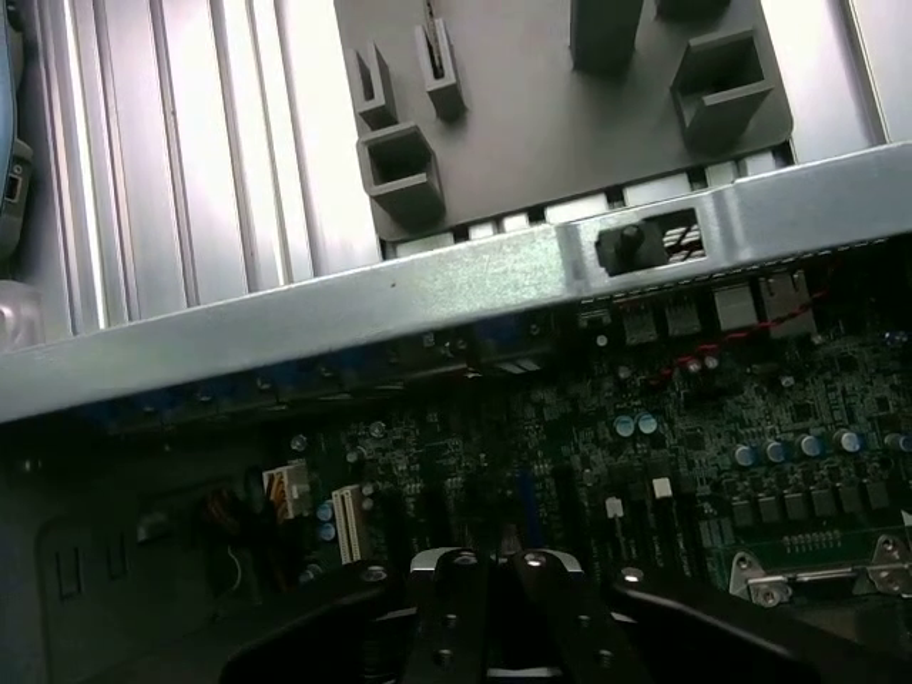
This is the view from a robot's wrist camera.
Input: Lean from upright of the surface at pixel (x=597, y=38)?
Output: approx. 0 deg
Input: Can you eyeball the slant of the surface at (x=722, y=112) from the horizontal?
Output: approx. 89 deg
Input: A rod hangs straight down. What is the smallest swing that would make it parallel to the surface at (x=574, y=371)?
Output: approx. 88 deg
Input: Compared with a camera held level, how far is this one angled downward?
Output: approx. 78 deg
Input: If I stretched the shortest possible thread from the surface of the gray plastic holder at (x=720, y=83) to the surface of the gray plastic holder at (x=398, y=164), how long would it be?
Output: approx. 11.7 cm
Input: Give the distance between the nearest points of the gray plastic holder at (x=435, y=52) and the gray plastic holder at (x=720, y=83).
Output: approx. 10.1 cm
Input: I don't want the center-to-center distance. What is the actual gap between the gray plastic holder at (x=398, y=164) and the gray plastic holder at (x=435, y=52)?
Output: approx. 2.2 cm
